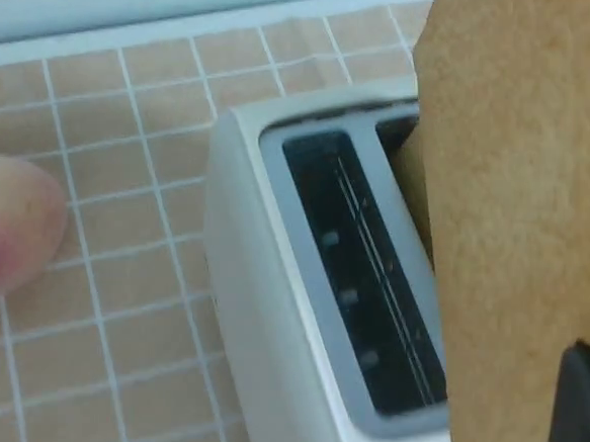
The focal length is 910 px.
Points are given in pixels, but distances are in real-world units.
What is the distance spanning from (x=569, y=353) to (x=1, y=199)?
0.39 meters

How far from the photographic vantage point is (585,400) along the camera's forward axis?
103mm

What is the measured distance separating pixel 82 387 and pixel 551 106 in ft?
1.28

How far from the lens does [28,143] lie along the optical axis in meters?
0.54

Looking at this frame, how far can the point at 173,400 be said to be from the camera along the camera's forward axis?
47.3cm

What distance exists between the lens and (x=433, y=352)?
0.34m

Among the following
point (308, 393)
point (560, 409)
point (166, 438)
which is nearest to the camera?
point (560, 409)

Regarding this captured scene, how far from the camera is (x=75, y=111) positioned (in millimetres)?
560

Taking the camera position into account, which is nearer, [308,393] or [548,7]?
[548,7]

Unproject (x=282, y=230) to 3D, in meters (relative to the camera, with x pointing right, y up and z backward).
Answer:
(-0.005, -0.003, -0.348)

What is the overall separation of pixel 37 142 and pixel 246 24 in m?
0.17

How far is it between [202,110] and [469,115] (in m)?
0.43

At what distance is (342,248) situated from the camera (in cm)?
35.5

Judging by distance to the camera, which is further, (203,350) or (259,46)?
(259,46)

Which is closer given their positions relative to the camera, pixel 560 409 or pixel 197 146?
pixel 560 409

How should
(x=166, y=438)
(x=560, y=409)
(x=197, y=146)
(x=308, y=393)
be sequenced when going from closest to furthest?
(x=560, y=409), (x=308, y=393), (x=166, y=438), (x=197, y=146)

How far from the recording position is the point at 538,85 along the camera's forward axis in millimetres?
124

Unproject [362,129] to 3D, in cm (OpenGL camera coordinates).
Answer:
(2.8, 3.8, -37.8)

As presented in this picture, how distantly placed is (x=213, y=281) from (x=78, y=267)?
81 millimetres

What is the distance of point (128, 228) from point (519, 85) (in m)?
0.41

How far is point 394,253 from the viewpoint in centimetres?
35.4

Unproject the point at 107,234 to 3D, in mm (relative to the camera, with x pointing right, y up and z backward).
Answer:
(-106, -7, -519)

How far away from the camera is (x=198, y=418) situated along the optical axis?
1.544 feet
